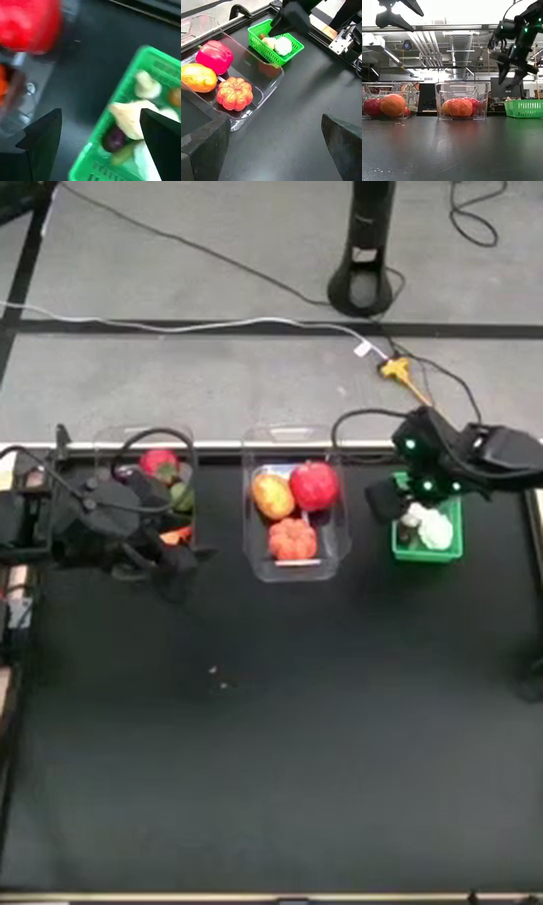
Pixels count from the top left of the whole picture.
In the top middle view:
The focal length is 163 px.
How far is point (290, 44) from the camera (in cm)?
51.9
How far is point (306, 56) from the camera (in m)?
0.585
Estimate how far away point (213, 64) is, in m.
0.382
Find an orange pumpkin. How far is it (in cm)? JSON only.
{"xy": [234, 94], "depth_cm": 35.0}
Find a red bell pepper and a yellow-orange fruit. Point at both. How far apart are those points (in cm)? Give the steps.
Red bell pepper: at (215, 56), depth ≈ 37.9 cm
Yellow-orange fruit: at (196, 77), depth ≈ 34.8 cm
Gap in the image plane ≈ 5.9 cm
Depth gap = 37.9 - 34.8 = 3.1 cm
Total distance = √(gap in the image plane² + depth gap²) = √(5.9² + 3.1²) = 6.7 cm
